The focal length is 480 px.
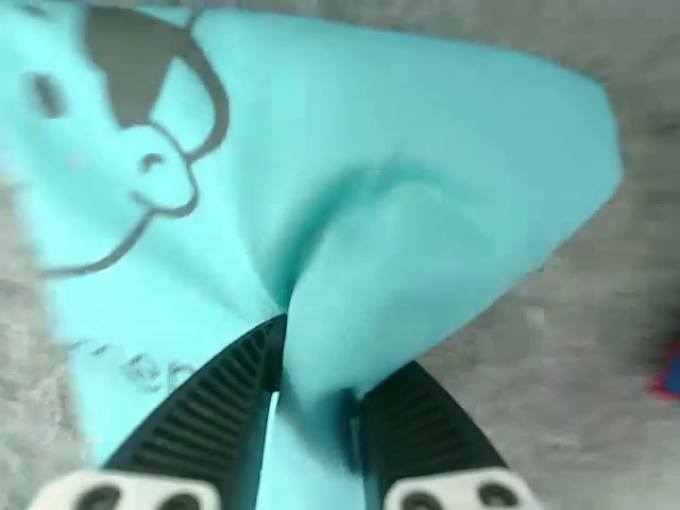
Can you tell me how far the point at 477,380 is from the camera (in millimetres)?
186

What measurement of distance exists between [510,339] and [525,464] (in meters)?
0.070

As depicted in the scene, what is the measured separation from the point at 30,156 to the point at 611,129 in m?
0.163

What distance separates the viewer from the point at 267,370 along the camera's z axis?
0.111 m

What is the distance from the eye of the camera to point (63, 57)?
0.408ft

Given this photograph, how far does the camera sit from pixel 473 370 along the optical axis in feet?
0.601

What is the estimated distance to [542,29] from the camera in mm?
125

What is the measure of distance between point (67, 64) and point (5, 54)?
0.054 feet

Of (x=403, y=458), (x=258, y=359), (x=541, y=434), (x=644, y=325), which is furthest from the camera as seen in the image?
(x=541, y=434)

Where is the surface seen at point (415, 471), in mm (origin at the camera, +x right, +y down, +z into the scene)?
(11, 37, 82)

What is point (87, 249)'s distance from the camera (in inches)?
5.89

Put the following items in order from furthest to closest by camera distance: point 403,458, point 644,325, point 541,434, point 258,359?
1. point 541,434
2. point 644,325
3. point 258,359
4. point 403,458

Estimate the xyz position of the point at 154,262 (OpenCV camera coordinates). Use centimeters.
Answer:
(-6.1, 0.2, 15.1)

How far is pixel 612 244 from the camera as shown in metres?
0.157

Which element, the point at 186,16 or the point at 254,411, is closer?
the point at 254,411

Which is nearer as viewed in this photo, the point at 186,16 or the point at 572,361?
the point at 186,16

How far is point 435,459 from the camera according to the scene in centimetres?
8.4

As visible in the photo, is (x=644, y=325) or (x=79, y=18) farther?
(x=644, y=325)

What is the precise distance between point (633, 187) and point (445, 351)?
83 millimetres

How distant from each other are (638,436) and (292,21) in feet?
0.674

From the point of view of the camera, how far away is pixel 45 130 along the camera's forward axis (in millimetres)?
133

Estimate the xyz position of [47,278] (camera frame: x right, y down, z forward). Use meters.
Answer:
(-0.099, 0.008, 0.158)

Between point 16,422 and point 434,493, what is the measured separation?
200 millimetres
